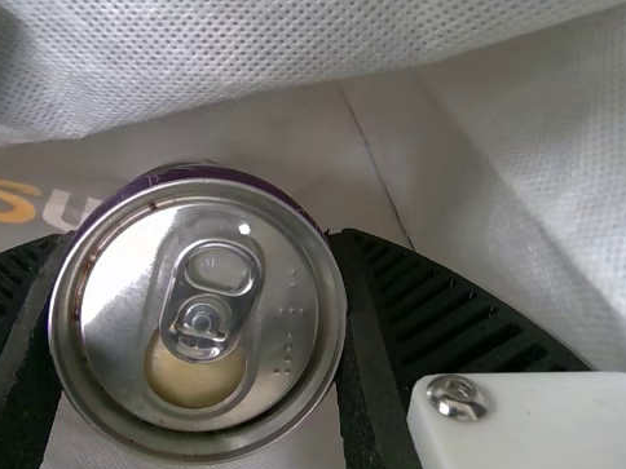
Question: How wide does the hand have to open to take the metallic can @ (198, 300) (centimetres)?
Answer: 5.3 cm.

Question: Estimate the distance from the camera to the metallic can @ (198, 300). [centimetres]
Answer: 9.1 cm.

